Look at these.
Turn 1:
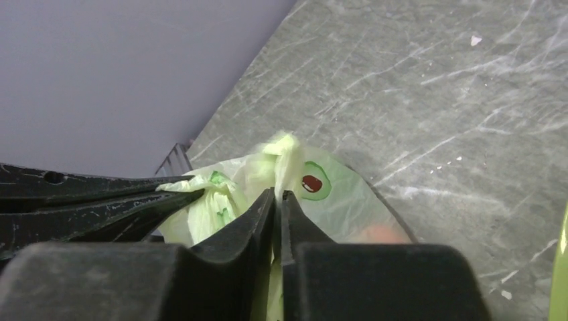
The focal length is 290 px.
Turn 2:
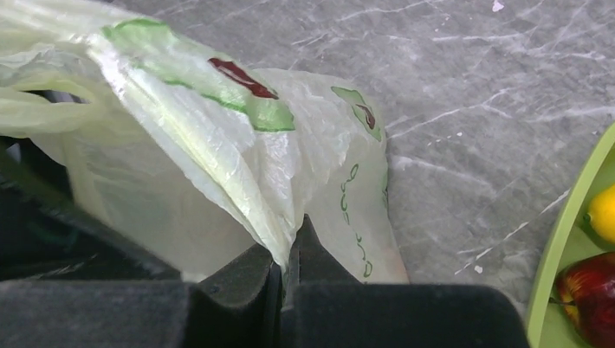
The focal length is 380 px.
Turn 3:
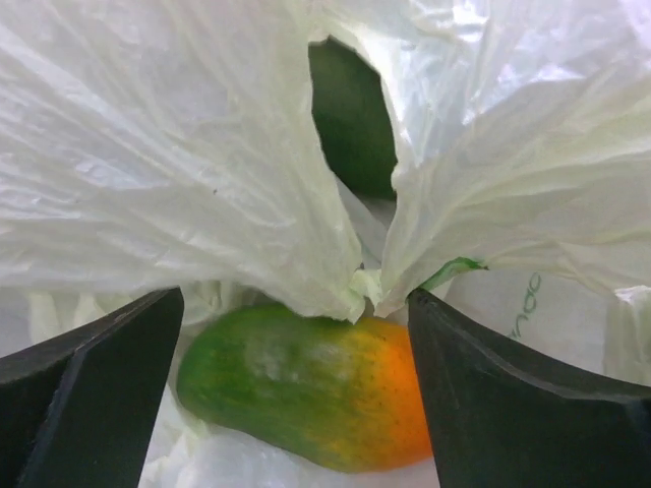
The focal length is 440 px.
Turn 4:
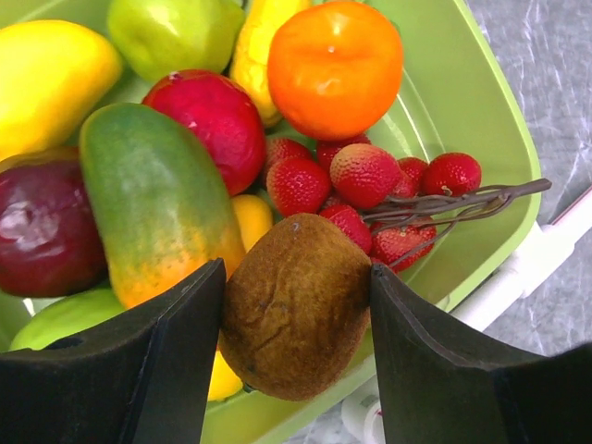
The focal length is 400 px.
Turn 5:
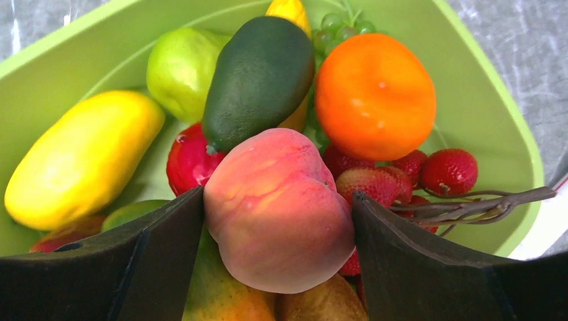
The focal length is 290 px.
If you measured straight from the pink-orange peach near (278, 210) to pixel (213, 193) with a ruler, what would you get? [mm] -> 32
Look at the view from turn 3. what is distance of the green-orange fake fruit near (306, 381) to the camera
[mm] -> 159
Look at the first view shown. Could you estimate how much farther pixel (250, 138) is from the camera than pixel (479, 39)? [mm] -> 191
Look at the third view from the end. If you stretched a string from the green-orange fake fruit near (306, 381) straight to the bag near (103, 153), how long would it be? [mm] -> 102
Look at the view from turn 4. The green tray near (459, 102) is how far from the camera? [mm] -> 298
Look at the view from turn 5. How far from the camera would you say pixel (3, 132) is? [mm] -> 187
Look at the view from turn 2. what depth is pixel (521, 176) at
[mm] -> 345
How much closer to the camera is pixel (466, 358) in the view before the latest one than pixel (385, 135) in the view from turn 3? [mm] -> 124
